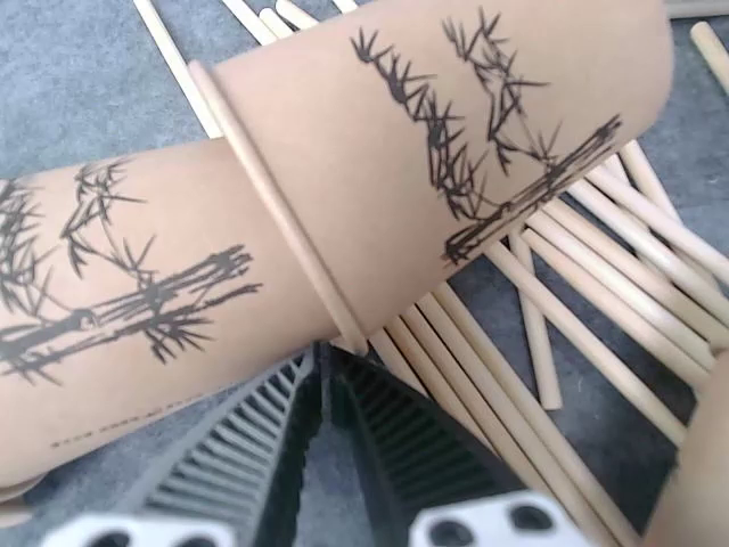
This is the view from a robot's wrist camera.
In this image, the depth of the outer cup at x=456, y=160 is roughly 9.8 cm.
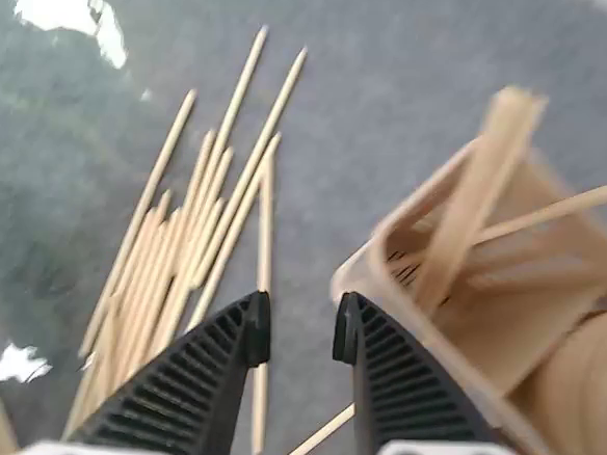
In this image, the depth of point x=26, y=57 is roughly 33.9 cm.
